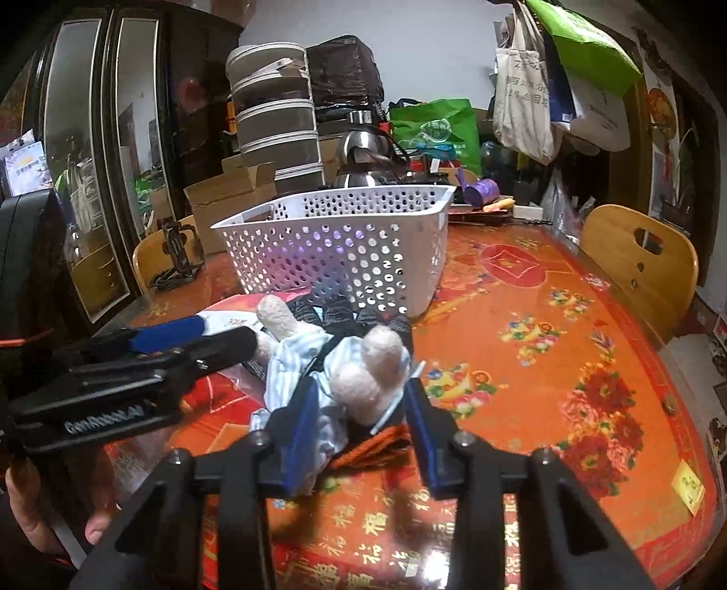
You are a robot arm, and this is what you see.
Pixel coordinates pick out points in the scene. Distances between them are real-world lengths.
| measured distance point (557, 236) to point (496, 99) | 52.2 centimetres |
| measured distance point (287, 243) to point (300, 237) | 1.9 centimetres |
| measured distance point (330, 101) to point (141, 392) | 127.1 centimetres |
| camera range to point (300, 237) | 28.1 centimetres |
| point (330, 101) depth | 93.8 centimetres |
